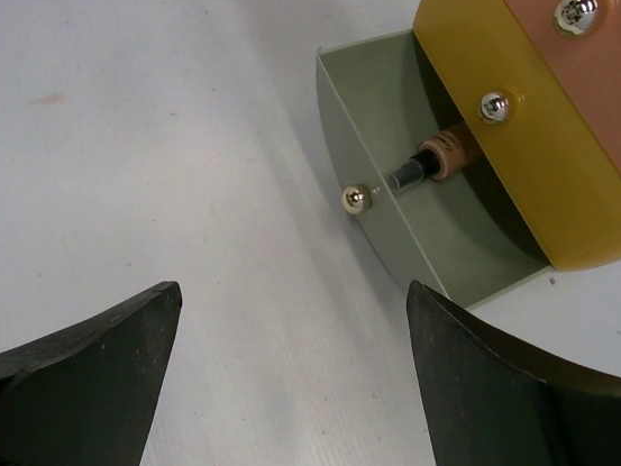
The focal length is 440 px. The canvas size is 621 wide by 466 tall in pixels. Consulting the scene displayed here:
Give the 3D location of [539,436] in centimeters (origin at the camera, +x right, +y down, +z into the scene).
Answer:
(3.5, 3.1, 6.5)

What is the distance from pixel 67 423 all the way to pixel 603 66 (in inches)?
10.39

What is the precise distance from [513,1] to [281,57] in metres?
0.241

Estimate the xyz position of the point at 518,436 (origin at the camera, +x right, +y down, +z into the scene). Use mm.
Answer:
(35, 34, 72)

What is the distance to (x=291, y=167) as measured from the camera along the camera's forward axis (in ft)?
1.308

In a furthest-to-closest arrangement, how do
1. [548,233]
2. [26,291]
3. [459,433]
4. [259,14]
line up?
1. [259,14]
2. [26,291]
3. [548,233]
4. [459,433]

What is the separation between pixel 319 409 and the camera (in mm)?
329

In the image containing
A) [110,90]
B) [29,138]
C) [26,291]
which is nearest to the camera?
[26,291]

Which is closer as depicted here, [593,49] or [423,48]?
[593,49]

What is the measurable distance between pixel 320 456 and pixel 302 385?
52mm

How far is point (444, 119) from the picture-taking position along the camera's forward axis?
0.382 m

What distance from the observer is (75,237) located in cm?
34.9

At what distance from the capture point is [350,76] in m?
0.352

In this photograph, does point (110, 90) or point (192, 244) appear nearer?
point (192, 244)

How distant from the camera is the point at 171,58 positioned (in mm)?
422

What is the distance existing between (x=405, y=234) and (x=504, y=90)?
0.109 m

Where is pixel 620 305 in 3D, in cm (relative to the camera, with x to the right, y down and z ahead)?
(28.5, 6.7, 39.7)

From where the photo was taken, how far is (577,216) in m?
0.260

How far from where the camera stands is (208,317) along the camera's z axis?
13.45 inches

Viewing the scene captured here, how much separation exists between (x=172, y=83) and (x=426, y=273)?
0.957 ft

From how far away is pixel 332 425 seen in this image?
326mm

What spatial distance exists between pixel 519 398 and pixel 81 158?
0.390 metres

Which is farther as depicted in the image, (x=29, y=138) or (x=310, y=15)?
(x=310, y=15)
